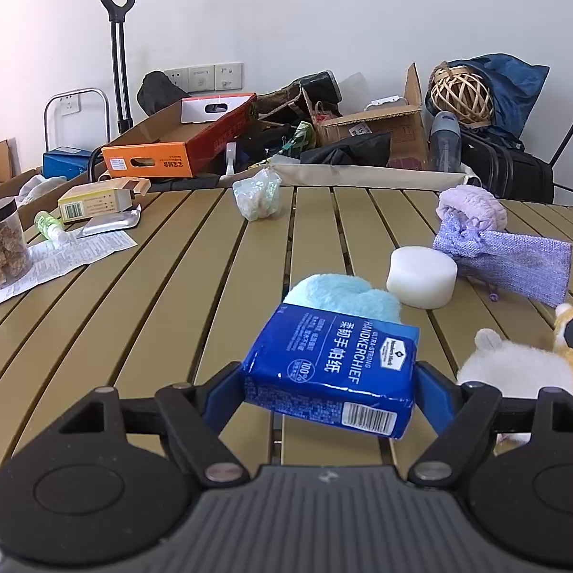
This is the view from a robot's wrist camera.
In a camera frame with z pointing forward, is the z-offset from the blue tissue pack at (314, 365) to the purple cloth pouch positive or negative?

Positive

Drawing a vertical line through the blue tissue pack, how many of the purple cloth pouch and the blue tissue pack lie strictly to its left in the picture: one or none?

None

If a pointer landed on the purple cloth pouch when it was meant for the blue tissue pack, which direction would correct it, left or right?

Left

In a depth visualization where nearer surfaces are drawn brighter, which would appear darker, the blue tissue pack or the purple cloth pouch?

The purple cloth pouch

